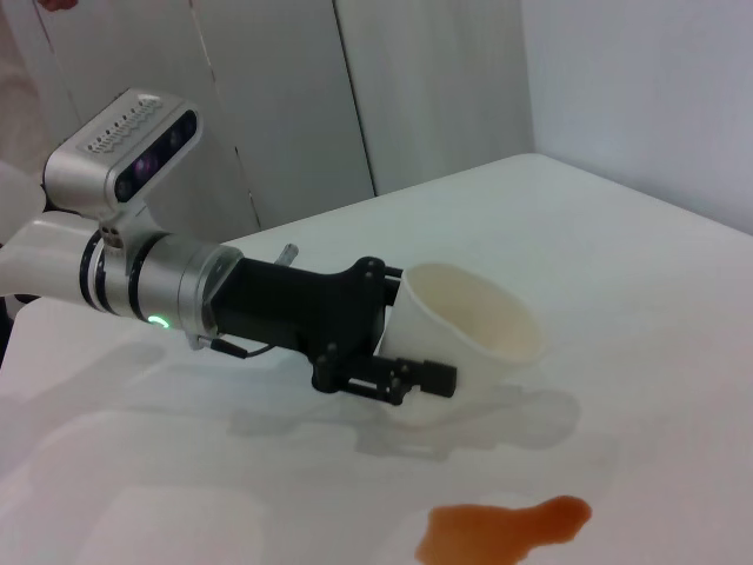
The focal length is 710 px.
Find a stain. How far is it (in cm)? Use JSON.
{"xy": [466, 534], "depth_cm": 35.8}
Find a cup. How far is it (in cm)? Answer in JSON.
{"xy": [445, 324], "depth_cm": 37.6}
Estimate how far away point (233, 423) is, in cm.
47.5
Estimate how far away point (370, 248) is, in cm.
69.7
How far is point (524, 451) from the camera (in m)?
0.405
